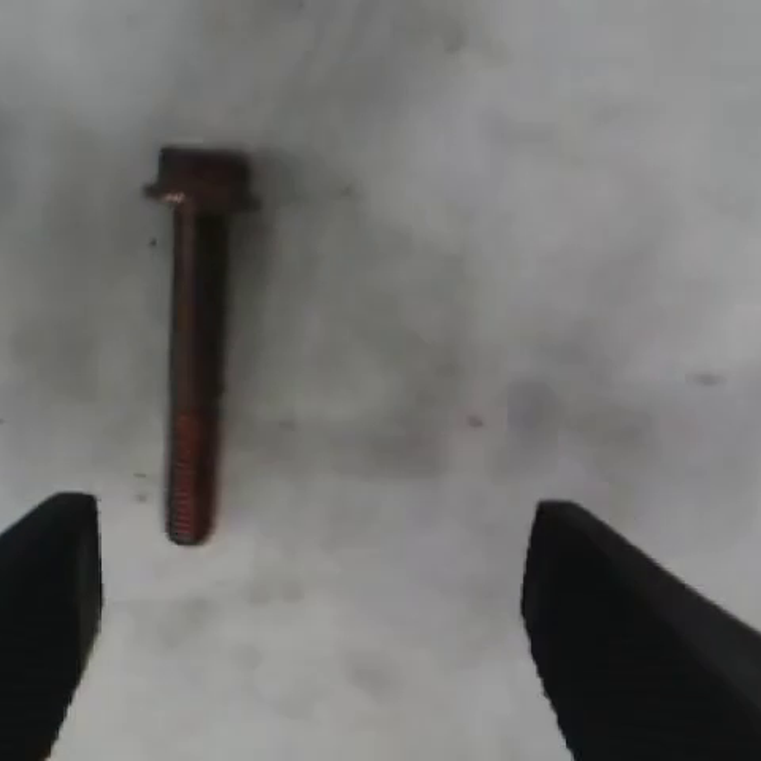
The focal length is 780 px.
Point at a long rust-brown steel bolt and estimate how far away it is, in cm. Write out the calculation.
Location: (194, 349)
Edge pixels: (198, 149), (217, 475)
Apparent span = sqrt((217 - 198)^2 + (475 - 149)^2) = 327 px
Physical span: about 6.3 cm
Depth = focal length * physical span / apparent span = 780 * 6.3 / 327 = 15.0 cm
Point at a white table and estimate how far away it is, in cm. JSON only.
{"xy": [558, 238], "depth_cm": 15.1}
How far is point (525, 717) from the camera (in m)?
0.164
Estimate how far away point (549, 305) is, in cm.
15.2
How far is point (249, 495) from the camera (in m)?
0.159
